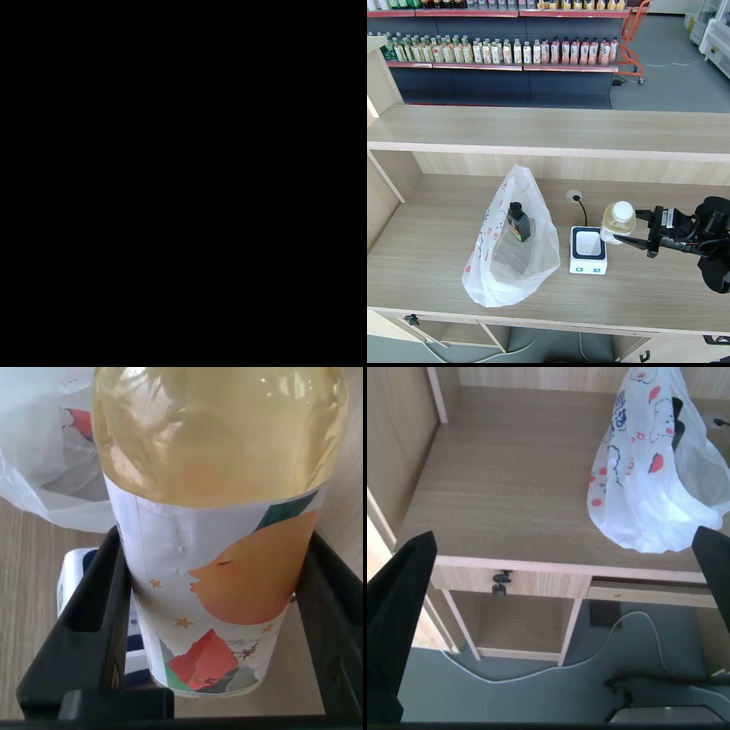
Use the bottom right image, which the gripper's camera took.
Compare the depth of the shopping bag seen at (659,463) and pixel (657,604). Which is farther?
pixel (657,604)
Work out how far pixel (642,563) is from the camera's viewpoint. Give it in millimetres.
495 mm
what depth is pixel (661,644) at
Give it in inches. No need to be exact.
45 in
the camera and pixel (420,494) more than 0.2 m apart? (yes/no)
yes
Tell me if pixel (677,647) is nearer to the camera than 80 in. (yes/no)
yes
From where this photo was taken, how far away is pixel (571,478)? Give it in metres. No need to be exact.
0.59 m
